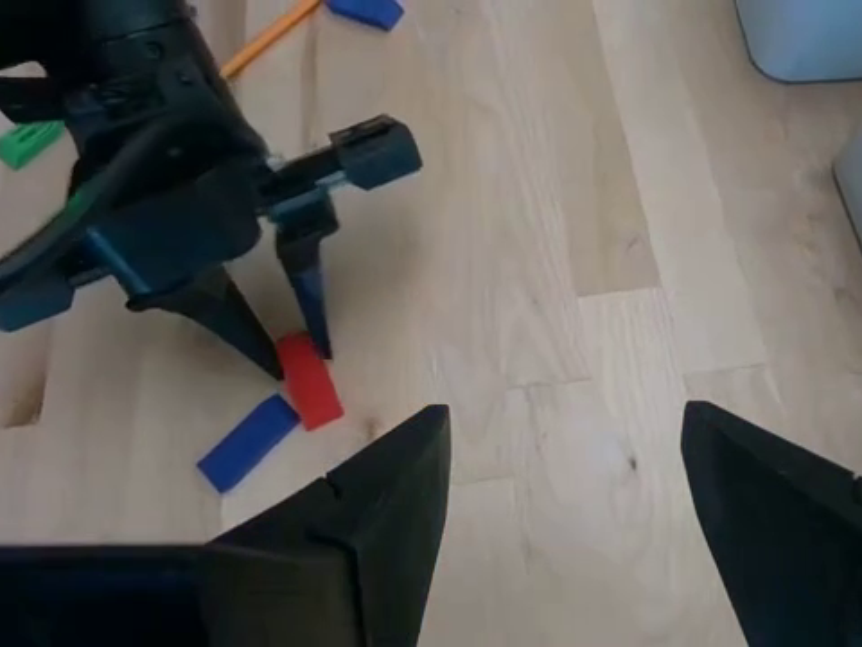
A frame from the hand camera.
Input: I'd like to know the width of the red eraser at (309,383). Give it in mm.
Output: 23
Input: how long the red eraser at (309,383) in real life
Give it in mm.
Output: 51
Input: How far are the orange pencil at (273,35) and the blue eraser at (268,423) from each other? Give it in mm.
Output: 259
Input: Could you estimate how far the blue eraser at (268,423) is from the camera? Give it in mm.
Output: 288
